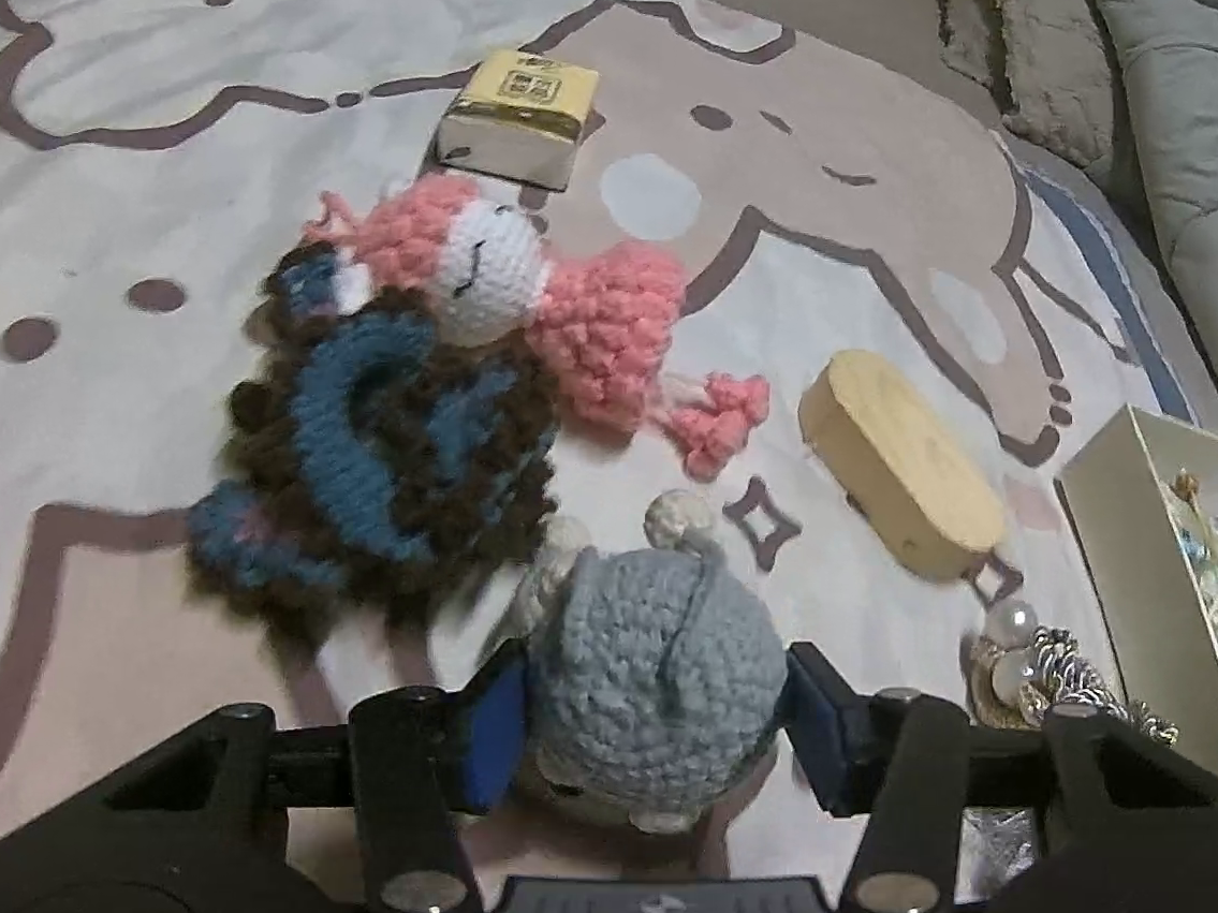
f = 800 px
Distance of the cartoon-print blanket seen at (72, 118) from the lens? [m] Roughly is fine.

Approximately 0.23 m.

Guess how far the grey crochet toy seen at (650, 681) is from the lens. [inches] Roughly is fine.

I'd estimate 5 in.

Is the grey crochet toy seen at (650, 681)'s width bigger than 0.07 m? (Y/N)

N

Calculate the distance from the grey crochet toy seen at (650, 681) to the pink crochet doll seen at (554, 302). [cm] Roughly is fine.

It comes to 14 cm.

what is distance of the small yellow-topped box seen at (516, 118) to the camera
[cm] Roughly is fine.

It's about 29 cm away.

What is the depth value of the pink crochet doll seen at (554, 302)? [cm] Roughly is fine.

Estimated at 23 cm.

